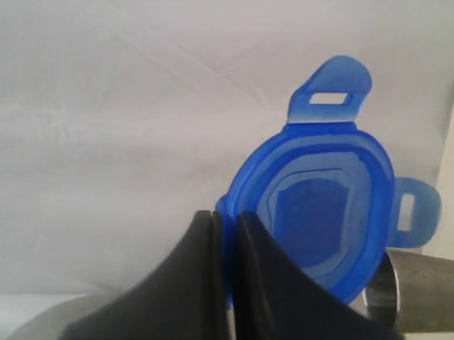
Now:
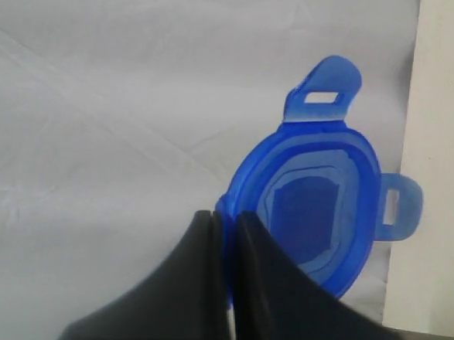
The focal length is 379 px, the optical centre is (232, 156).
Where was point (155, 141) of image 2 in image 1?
[185, 60]
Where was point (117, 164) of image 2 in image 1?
[149, 86]
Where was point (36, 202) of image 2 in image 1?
[80, 124]
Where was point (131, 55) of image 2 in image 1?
out of view
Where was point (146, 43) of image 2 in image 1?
out of view
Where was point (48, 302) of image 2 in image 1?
[102, 212]
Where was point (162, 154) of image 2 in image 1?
[192, 74]
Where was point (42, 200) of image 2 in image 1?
[85, 123]
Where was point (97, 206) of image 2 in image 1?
[134, 128]
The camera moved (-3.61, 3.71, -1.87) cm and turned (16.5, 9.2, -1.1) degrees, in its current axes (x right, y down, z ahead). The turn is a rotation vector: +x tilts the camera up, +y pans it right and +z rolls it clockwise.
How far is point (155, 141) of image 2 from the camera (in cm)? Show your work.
Match in image 1: (185, 60)
Lens distortion: small
Without the rotation = (185, 60) rotated by (-16.5, -9.2, 1.1) degrees = (124, 169)
Disparity in x = 124 − 155 = -31 px
Pixels from centre = 124 − 232 = -108 px
Depth = (focal length × move right − pixels from centre × move ahead) / disparity = (379 × (-3.61) − (-108) × (-1.87)) / (-31) = (-1368.19 − 201.96) / (-31) = -1570.15 / (-31) = 50.7 cm
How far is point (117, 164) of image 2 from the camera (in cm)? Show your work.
Match in image 1: (149, 86)
Lens distortion: small
Without the rotation = (149, 86) rotated by (-16.5, -9.2, 1.1) degrees = (84, 193)
Disparity in x = 84 − 117 = -33 px
Pixels from centre = 84 − 232 = -148 px
Depth = (focal length × move right − pixels from centre × move ahead) / disparity = (379 × (-3.61) − (-148) × (-1.87)) / (-33) = (-1368.19 − 276.76) / (-33) = -1644.95 / (-33) = 49.8 cm
